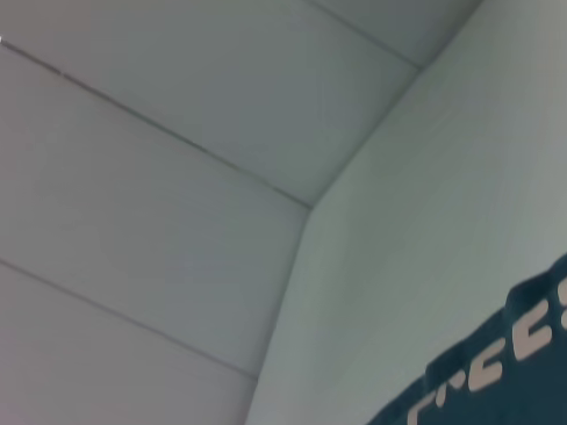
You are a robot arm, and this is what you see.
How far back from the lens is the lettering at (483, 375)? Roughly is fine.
approximately 49 cm
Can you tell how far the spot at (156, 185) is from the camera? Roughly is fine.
approximately 122 cm
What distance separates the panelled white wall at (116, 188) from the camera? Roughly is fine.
approximately 118 cm
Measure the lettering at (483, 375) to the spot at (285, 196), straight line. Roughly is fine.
approximately 87 cm
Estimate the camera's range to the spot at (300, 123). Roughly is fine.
approximately 120 cm
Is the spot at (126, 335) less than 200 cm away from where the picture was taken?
yes
